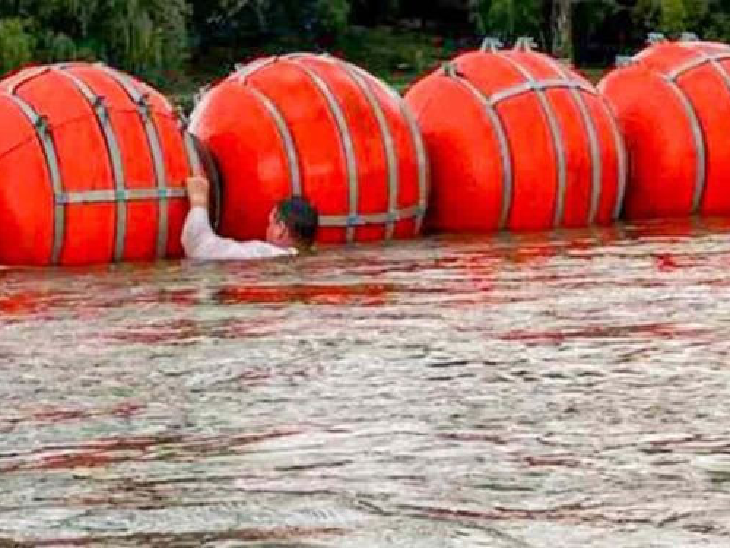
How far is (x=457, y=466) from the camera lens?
16.1ft

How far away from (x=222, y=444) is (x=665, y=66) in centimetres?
1018

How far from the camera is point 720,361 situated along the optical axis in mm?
6684

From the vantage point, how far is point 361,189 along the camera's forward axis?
41.3 feet

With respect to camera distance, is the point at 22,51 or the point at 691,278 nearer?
the point at 691,278

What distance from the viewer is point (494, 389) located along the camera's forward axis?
20.4ft

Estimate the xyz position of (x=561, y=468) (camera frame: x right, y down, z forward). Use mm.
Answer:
(452, 447, 4868)

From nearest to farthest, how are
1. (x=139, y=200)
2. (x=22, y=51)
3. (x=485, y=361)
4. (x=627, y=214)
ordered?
(x=485, y=361) < (x=139, y=200) < (x=627, y=214) < (x=22, y=51)

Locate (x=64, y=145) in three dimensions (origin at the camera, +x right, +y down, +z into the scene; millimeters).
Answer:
(-1638, -702, 11554)

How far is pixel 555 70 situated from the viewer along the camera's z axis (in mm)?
14102

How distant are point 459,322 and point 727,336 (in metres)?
1.18

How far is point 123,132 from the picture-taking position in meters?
11.8

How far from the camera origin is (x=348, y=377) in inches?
258

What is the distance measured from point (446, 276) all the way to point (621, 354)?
3463 mm

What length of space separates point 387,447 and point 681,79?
10.0 metres

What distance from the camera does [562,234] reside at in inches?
524

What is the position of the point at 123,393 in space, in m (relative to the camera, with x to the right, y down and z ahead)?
(-0.72, 0.36, 6.28)

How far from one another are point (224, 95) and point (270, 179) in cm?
82

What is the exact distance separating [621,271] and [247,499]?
6.18 m

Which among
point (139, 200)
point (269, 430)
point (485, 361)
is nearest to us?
point (269, 430)

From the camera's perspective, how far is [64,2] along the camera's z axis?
36.0 metres

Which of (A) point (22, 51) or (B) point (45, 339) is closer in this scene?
(B) point (45, 339)

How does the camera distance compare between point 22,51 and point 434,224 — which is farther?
point 22,51
